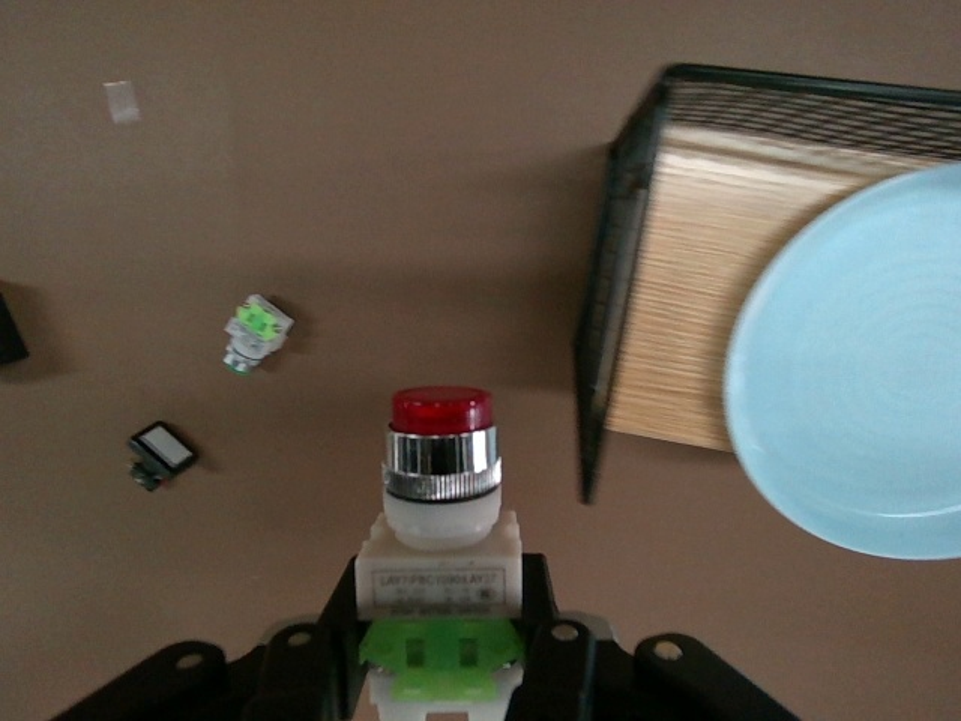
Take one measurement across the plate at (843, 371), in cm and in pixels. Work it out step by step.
Actual size ≈ 16.3 cm
Edge pixels: (842, 202), (842, 546)
Size in the image = 546 − 202 = 344 px
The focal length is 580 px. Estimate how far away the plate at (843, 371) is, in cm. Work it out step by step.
Depth = focal length × actual size / size in the image = 580 × 16.3 / 344 = 27.5 cm
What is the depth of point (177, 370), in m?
0.51
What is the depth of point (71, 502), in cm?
57.4
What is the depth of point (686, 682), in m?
0.10
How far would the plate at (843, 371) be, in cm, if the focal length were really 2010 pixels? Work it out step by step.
Depth = focal length × actual size / size in the image = 2010 × 16.3 / 344 = 95.2 cm
